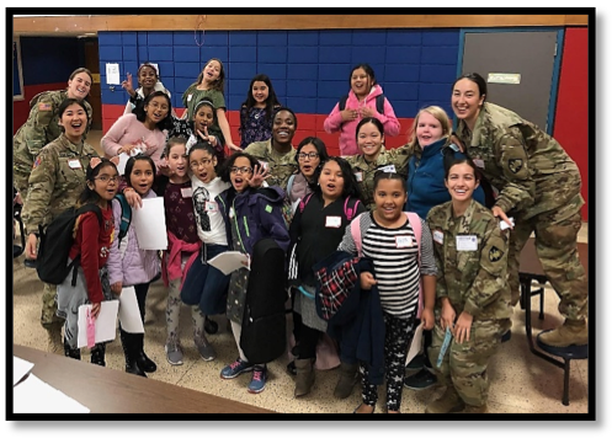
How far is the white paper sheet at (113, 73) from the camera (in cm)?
670.7
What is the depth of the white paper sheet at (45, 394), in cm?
153.6
